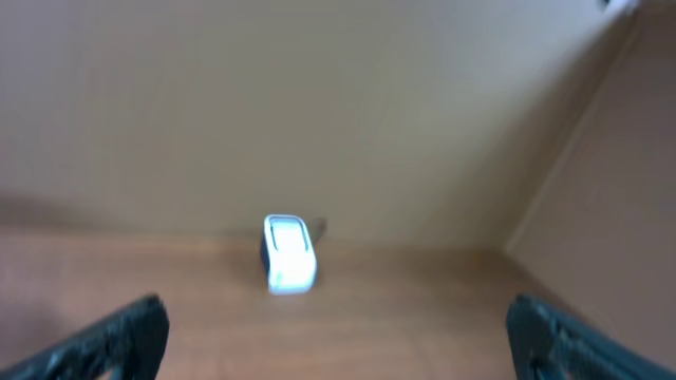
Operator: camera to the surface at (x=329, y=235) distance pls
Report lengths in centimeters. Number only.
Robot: 82.9
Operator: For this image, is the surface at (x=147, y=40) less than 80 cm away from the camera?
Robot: yep
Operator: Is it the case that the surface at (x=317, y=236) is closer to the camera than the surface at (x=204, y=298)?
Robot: nope
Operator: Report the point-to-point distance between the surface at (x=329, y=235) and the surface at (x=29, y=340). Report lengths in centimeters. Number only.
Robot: 54.9
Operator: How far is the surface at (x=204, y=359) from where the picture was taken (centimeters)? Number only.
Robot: 47.4
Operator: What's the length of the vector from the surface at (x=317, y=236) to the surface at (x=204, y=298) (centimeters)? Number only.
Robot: 31.1
